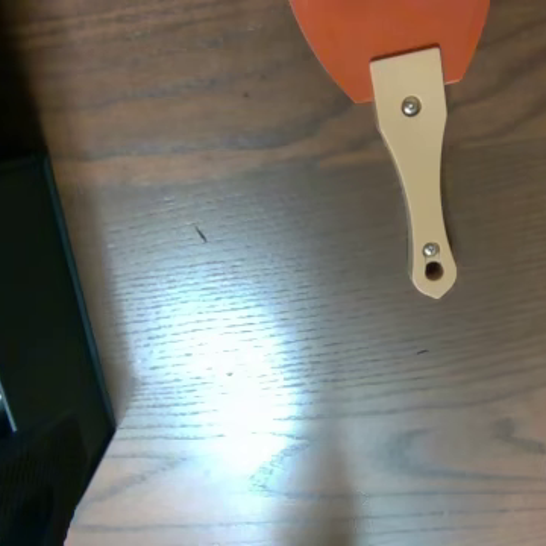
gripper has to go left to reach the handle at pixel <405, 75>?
no
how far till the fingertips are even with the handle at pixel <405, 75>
17.8 centimeters
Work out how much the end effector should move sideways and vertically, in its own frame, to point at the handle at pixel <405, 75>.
4.1 centimeters right, 5.9 centimeters up
